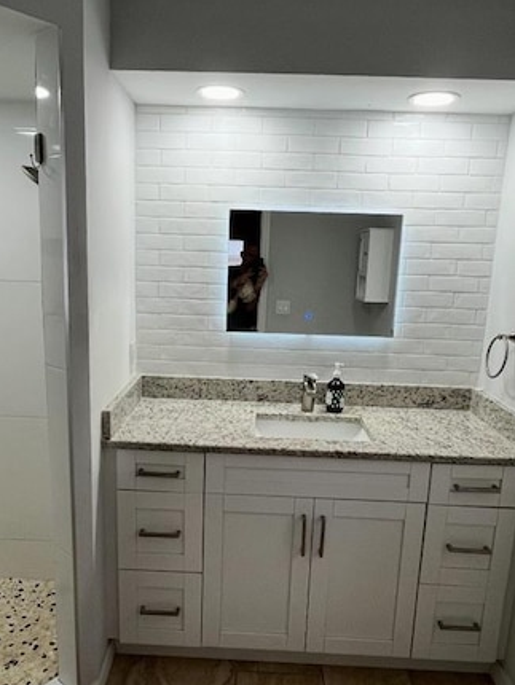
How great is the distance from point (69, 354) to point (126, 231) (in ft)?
2.50

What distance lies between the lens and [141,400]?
2.24 metres

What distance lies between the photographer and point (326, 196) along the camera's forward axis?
2237 mm

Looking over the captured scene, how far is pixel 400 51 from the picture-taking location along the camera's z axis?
1765mm

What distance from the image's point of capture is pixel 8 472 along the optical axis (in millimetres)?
2233

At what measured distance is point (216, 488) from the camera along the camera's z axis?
1788 millimetres

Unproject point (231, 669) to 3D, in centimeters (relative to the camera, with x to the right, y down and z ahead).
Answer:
(-11, 131, 188)

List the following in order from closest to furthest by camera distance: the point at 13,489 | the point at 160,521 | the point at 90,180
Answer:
the point at 90,180, the point at 160,521, the point at 13,489

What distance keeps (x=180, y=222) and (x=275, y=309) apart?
58 centimetres

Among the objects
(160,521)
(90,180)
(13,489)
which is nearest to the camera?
(90,180)

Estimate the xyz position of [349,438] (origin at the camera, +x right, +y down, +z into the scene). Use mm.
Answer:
(393, 429, 2125)

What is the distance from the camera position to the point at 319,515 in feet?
5.92

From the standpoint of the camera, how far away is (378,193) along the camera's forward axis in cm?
224

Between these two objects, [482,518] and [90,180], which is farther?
[482,518]

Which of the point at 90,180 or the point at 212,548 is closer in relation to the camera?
the point at 90,180

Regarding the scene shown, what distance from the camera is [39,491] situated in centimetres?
225

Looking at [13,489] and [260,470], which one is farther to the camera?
[13,489]

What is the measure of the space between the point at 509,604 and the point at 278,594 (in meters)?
0.88

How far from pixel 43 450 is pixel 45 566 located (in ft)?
2.00

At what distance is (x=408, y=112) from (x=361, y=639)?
7.11 ft

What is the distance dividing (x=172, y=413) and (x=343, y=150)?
1359mm

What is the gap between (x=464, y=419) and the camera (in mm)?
2213

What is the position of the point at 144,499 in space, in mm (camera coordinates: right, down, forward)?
(-426, 593, 1785)
